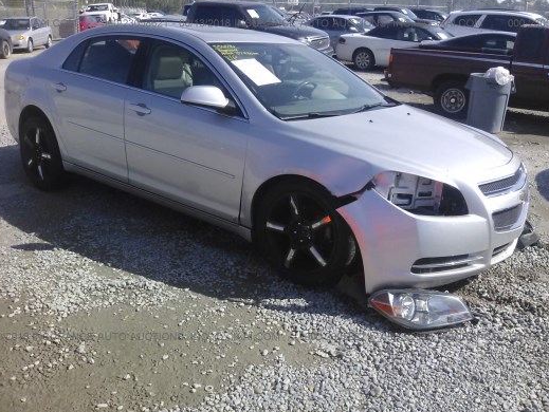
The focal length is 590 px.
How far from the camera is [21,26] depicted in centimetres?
2465

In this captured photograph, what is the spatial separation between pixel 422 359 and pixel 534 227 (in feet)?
8.83

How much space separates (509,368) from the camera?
10.5ft

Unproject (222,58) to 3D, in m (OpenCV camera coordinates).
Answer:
(-0.40, -1.13, 4.53)

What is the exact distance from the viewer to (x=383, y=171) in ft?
11.8

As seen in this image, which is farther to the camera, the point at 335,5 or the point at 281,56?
the point at 335,5

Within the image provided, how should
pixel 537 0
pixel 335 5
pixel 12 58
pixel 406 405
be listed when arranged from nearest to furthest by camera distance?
pixel 406 405 → pixel 12 58 → pixel 335 5 → pixel 537 0

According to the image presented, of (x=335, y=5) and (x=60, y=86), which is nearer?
(x=60, y=86)

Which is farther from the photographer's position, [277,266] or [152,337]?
[277,266]

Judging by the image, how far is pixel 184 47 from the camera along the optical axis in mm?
4739

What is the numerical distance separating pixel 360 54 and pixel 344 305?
14954mm

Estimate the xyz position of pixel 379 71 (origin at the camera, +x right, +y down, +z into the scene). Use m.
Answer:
(3.18, -4.09, 17.78)

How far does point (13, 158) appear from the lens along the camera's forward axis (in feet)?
23.8

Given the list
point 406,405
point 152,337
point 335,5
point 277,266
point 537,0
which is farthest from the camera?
point 537,0

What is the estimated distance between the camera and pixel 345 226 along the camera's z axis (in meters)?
3.71

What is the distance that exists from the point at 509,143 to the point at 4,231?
712 centimetres

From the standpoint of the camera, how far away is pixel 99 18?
29.6m

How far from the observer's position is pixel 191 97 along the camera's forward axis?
419cm

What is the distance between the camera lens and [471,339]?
3481 millimetres

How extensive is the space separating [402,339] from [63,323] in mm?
2036

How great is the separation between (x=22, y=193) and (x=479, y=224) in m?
4.45

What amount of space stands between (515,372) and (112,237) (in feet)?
10.6

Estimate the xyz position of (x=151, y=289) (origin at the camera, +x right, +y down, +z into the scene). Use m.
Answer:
(-0.83, 0.57, 4.03)
